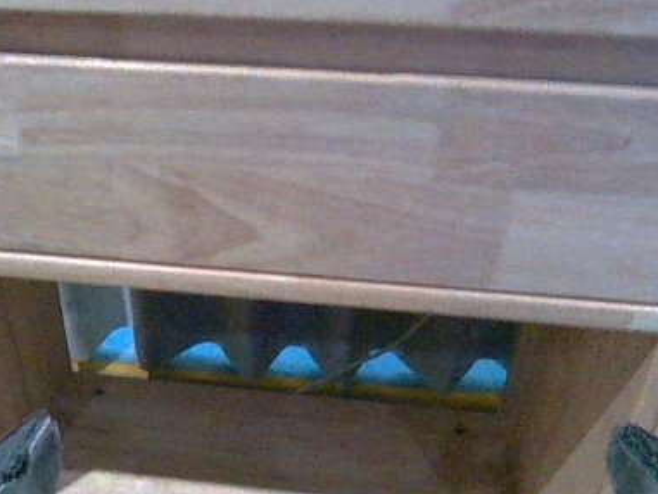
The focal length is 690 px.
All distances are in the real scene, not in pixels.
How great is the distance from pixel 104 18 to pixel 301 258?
0.182m

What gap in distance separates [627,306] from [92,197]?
0.345m

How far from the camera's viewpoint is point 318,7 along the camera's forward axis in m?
0.371

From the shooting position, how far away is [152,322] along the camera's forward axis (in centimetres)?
91.4

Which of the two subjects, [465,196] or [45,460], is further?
[465,196]

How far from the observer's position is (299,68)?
1.276 ft

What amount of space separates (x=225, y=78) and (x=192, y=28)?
32 millimetres

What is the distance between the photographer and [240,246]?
0.442m

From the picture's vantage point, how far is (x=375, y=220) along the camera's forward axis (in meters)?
0.427

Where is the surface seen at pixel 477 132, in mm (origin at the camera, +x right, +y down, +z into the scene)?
(82, -63, 398)

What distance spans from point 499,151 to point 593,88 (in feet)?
0.184

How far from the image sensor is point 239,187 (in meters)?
0.423

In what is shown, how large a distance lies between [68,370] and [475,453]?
52.9cm

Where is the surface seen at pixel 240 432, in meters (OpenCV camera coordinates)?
(-0.111, 0.235, 0.852)

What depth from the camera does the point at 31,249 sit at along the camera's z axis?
455mm

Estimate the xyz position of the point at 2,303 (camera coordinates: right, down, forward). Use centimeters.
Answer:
(-33.2, 5.7, 67.3)

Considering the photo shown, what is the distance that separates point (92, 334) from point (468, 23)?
2.526ft

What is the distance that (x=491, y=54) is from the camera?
378 millimetres

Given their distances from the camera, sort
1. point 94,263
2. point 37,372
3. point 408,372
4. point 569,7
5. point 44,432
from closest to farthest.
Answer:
point 44,432
point 569,7
point 94,263
point 37,372
point 408,372

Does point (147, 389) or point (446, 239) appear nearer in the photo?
point (446, 239)

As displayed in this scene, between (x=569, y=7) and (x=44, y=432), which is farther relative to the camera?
(x=569, y=7)

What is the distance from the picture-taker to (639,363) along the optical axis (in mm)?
482

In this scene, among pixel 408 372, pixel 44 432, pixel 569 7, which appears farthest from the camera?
pixel 408 372
